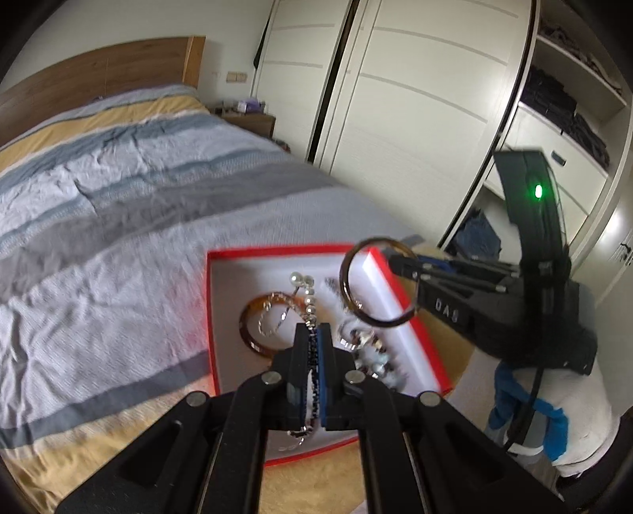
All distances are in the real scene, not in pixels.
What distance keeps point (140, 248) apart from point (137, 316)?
0.102 metres

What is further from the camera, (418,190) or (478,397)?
(418,190)

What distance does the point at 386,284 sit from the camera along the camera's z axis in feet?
0.942

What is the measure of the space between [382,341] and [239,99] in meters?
2.013

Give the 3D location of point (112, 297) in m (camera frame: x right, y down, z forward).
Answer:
(-0.219, 0.034, 0.197)

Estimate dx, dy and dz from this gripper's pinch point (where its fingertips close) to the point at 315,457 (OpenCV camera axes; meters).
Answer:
(0.002, 0.119, 0.021)

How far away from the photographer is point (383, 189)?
113.3 centimetres

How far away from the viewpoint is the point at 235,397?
0.065 m

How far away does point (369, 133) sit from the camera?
1.058 m

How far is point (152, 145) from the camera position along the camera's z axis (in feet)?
1.761

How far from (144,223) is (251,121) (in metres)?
1.429

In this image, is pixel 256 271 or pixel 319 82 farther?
pixel 319 82

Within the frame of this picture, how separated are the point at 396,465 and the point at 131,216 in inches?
16.10

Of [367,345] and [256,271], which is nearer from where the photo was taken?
[367,345]

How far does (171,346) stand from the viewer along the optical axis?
189 millimetres

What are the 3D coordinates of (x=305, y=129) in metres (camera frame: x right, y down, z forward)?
(-0.049, -0.848, 1.335)

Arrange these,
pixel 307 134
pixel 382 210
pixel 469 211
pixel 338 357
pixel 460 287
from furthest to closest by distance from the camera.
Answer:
pixel 307 134 → pixel 469 211 → pixel 382 210 → pixel 460 287 → pixel 338 357

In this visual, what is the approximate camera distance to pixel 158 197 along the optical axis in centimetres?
34.0

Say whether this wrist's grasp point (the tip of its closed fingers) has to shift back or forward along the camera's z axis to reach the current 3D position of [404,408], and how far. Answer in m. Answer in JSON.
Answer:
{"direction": "back", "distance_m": 0.065}

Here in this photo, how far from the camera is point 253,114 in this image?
1414 mm

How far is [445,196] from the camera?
2.967 ft

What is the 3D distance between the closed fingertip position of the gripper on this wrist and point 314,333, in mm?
22

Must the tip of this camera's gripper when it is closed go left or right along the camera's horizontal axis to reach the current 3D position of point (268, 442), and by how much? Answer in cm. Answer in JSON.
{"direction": "left", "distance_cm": 3.5}

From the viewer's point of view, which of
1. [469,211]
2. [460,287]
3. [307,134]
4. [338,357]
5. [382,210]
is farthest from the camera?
[307,134]

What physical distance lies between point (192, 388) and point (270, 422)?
15.0 cm

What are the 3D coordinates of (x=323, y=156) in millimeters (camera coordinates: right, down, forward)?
(59, -652, 1346)

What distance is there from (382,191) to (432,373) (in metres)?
1.071
